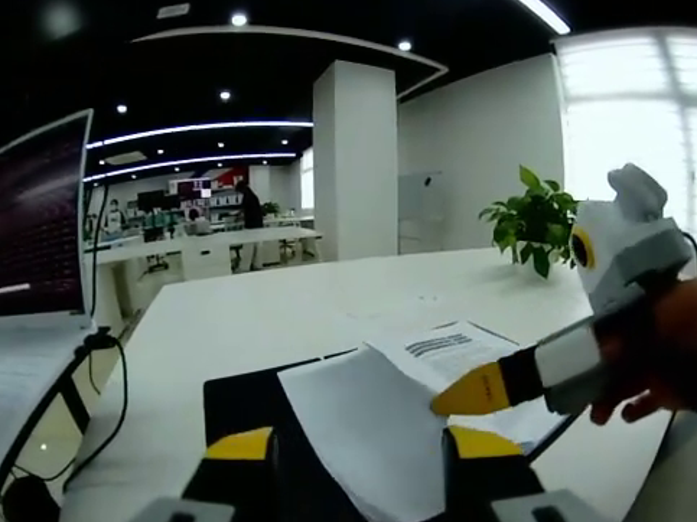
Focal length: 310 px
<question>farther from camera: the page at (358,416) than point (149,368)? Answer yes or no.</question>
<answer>No.</answer>
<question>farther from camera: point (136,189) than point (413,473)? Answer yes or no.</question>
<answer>Yes.</answer>
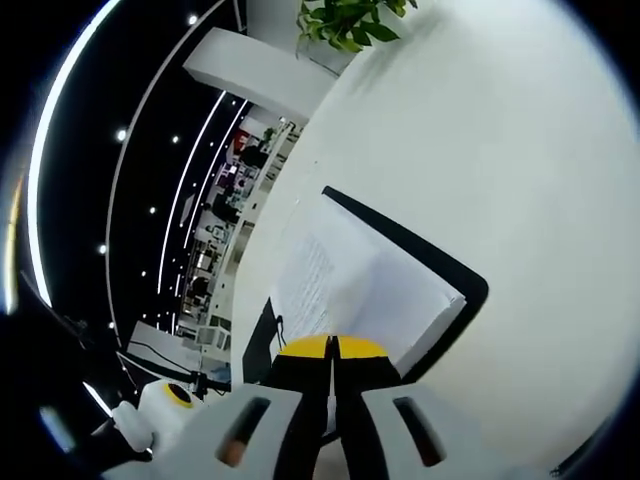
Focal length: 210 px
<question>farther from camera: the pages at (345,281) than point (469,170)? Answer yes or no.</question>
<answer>Yes.</answer>
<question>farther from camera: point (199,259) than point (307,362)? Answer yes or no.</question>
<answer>Yes.</answer>
